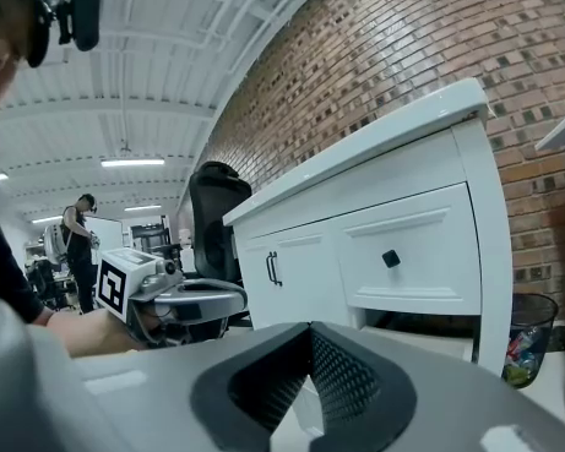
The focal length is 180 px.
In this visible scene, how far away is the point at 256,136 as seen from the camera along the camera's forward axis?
5.506 feet

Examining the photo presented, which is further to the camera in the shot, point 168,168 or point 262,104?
point 168,168

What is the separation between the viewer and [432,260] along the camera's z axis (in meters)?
0.252

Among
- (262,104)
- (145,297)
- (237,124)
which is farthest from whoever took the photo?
(237,124)

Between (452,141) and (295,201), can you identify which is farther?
(295,201)

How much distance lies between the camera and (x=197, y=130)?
3396 millimetres

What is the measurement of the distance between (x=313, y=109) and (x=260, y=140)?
68.5 centimetres

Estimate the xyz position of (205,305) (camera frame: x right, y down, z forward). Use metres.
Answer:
(-0.089, 0.089, 0.196)

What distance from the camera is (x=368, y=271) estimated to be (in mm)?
360

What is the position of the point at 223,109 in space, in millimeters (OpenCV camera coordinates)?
(-882, -1672, 2430)

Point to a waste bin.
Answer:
[526, 339]

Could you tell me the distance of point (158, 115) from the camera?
109.33 inches

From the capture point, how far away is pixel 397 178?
29.4cm

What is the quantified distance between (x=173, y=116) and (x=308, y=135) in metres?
3.099

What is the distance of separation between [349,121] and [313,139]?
27.8 centimetres

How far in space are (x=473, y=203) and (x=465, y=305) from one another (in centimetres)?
17.0

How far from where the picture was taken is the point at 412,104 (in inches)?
8.78

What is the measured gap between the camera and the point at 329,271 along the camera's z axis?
45.5 cm
